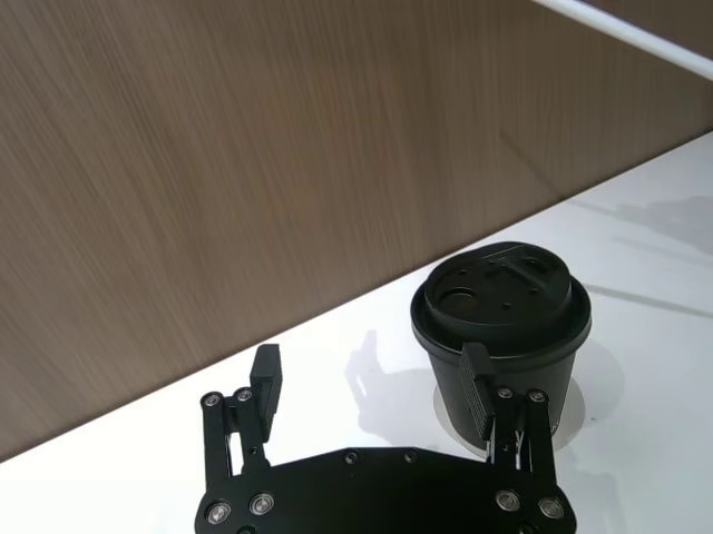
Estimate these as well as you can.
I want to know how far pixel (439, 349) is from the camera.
203 millimeters
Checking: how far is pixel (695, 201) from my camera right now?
462 millimeters
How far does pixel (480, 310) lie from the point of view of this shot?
205 millimeters
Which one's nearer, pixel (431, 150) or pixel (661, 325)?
pixel (661, 325)
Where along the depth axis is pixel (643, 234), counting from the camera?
426 millimeters
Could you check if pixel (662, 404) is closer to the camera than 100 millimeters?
no
